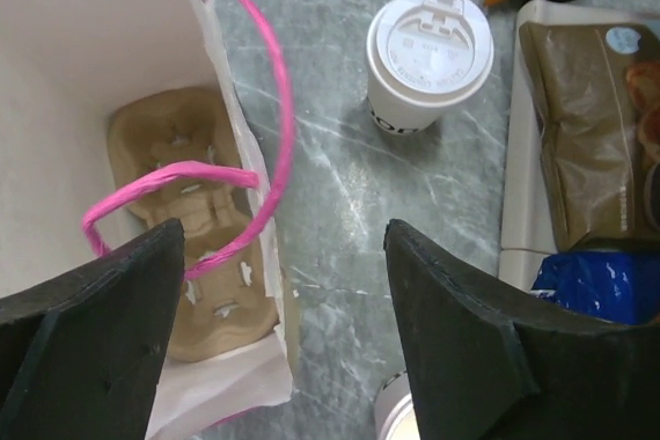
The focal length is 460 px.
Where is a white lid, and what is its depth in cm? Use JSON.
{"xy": [434, 38], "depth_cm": 31.2}
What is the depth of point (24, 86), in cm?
26.8
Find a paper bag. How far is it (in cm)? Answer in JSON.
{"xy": [64, 9], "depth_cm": 24.8}
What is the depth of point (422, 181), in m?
0.409
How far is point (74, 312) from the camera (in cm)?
8.0
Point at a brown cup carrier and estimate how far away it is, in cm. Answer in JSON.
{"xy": [226, 313], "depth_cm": 38.7}
